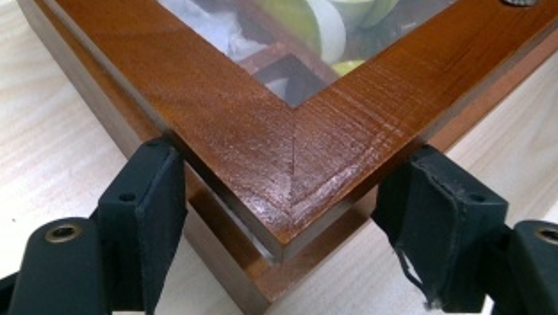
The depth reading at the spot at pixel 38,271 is 0.057 metres.
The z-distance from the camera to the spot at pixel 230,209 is 0.082 metres.
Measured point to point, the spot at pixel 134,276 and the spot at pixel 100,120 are 0.115 metres apart.
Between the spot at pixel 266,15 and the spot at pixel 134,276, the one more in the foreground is the spot at pixel 134,276.
